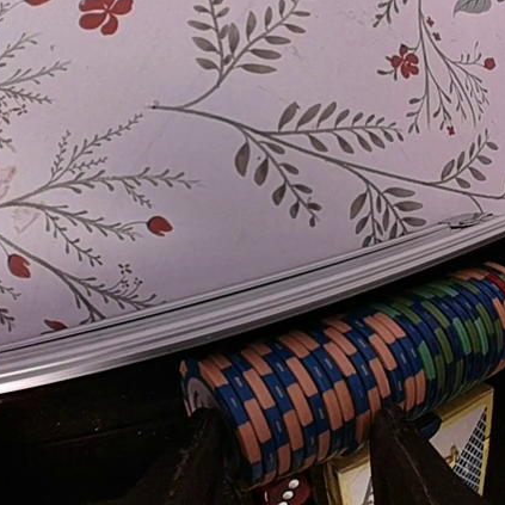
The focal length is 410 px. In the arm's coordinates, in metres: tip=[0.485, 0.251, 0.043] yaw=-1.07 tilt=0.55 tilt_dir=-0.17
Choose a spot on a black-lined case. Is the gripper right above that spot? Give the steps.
Black-lined case: at (207, 314)
Going straight down, the gripper lands at: (296, 424)
Gap right in the picture: about -0.018 m
Gap up in the picture: about 0.029 m
Picture right, in the arm's axes = (cos(yaw), sin(yaw)) = (cos(-1.07), sin(-1.07)) = (0.480, -0.877)
Picture up, in the arm's axes = (-sin(yaw), cos(yaw)) = (0.877, 0.480)
Move = gap right * picture right + gap up * picture up = -0.018 * (0.480, -0.877) + 0.029 * (0.877, 0.480) = (0.017, 0.030) m
Target = tip + move = (0.485, 0.251) + (0.017, 0.030) = (0.502, 0.281) m
Distance to move = sqrt(0.017^2 + 0.030^2) = 0.034 m
Lined up (within 0.02 m)? 0.034 >= 0.02, so no
